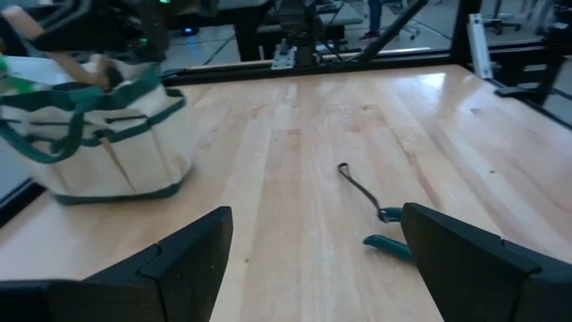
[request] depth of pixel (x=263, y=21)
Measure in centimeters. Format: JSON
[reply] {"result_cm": 100.1}
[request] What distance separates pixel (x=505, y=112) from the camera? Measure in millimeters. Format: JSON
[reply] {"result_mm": 455}
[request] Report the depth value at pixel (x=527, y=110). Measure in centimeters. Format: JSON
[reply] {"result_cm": 45.4}
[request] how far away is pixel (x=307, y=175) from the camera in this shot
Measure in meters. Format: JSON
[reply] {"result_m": 0.365}
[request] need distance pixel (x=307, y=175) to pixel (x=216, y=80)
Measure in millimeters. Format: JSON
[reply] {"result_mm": 472}
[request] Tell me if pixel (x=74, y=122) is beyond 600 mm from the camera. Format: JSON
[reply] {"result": false}
